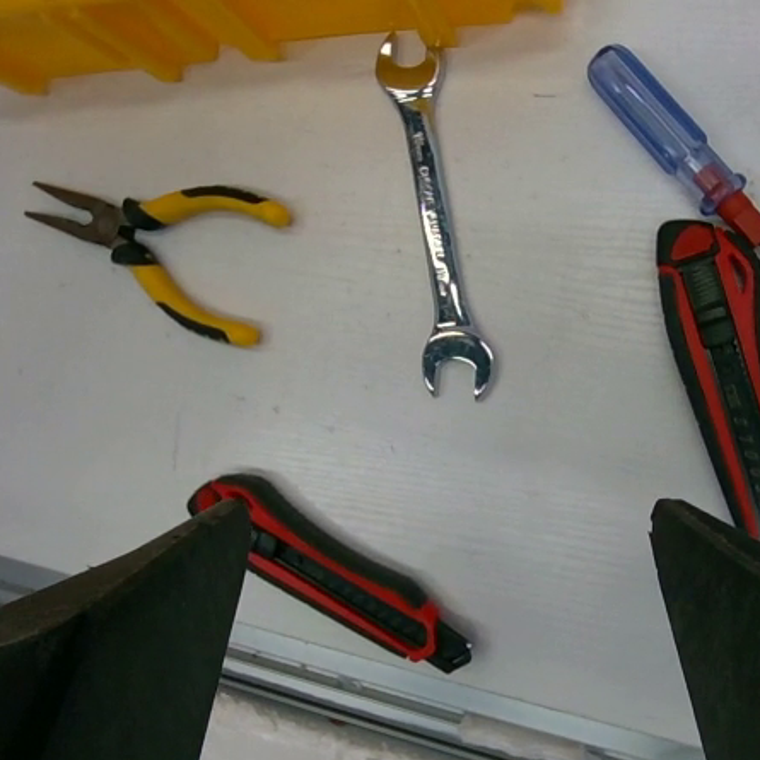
To center on the red utility knife at (711, 268), the arm must translate right.
Horizontally, the yellow-black pliers at (111, 226) is offset from the gripper to the left.
Taken left-right from the claw, the wrench at (410, 86) is located 1.7 cm left.
The z-distance from the camera to the yellow-black pliers at (111, 226) is 34.7 cm.
